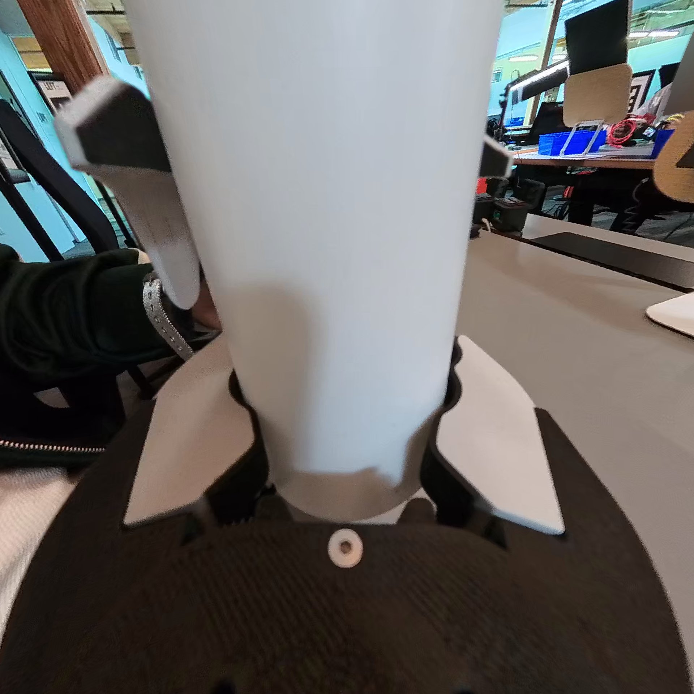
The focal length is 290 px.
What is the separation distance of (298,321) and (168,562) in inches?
1.91

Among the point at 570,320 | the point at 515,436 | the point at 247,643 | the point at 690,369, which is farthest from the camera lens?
the point at 570,320

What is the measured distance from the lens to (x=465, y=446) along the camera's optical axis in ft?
0.243

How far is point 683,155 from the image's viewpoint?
0.905 ft

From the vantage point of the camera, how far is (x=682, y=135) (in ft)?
0.917

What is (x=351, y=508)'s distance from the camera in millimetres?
96

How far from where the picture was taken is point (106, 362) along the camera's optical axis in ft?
0.833

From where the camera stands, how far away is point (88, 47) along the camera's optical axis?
117.8 cm

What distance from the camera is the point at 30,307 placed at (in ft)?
0.765

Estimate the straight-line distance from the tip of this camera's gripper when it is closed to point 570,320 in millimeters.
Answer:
331

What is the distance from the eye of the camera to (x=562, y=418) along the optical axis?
0.234 metres

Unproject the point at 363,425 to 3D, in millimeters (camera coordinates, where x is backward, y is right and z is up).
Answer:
(-79, 5, -21)

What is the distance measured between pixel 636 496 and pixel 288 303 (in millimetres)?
251

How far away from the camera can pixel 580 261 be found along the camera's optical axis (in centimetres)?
47.2

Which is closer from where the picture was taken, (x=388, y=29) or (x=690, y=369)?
(x=388, y=29)

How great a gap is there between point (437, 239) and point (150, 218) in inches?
3.30

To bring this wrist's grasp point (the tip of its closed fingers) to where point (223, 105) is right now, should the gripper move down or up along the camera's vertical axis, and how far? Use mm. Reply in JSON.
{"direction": "up", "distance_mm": 33}

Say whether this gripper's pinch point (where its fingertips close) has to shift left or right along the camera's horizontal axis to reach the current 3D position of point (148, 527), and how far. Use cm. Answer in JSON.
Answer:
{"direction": "left", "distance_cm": 3.8}

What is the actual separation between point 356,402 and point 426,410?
0.025 meters

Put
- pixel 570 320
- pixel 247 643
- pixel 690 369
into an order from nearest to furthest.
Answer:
1. pixel 247 643
2. pixel 690 369
3. pixel 570 320

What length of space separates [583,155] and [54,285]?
2269 millimetres

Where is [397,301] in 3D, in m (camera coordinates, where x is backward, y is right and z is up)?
(-0.065, 0.011, 0.010)

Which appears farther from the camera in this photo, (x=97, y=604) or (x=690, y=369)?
(x=690, y=369)

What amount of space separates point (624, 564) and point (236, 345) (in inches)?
3.61

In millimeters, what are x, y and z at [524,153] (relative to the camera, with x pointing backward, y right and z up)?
(-1947, 1186, 1292)

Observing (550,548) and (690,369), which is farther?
(690,369)

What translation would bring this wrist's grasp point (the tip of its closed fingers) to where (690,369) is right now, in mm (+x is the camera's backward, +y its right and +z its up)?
(-120, 314, -27)
